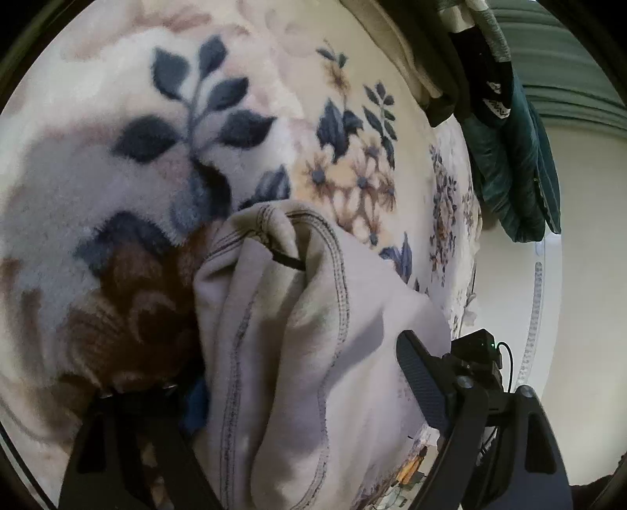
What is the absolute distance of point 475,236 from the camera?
27.17 inches

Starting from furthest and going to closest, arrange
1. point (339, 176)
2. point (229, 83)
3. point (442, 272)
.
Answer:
1. point (442, 272)
2. point (339, 176)
3. point (229, 83)

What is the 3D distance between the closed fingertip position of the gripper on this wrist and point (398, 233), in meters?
0.124

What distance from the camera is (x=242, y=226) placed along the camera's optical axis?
0.087m

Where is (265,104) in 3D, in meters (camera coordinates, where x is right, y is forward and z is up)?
(-0.023, 0.094, 0.075)

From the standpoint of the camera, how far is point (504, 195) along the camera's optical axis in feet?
1.967

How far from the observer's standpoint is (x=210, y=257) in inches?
3.26

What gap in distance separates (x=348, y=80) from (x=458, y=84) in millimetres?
170

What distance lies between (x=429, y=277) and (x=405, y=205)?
0.454 ft

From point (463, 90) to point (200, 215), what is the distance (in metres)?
0.316

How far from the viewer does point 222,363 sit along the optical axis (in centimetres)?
7.5

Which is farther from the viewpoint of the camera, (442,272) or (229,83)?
(442,272)

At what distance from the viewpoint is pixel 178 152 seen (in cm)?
7.0

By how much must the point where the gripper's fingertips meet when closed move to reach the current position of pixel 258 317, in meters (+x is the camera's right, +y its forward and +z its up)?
(-0.020, -0.049, 0.016)

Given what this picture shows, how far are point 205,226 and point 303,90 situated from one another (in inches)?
3.72

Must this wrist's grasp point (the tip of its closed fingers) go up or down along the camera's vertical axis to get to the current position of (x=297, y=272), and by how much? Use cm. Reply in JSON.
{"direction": "up", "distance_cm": 3.2}

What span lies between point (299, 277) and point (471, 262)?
751mm

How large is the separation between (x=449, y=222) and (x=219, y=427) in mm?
434

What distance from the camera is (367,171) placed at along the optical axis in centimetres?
16.2

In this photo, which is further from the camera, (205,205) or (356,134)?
(356,134)

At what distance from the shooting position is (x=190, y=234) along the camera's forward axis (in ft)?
0.258

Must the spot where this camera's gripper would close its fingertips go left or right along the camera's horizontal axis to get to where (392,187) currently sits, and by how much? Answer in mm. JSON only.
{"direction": "right", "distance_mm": 67}

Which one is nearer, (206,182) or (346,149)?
(206,182)

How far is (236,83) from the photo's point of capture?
0.081m

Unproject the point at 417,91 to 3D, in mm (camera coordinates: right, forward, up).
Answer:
(136, 238, 229)

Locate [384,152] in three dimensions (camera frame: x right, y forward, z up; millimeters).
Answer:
(58, 181, 94)

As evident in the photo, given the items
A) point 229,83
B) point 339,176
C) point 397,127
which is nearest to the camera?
point 229,83
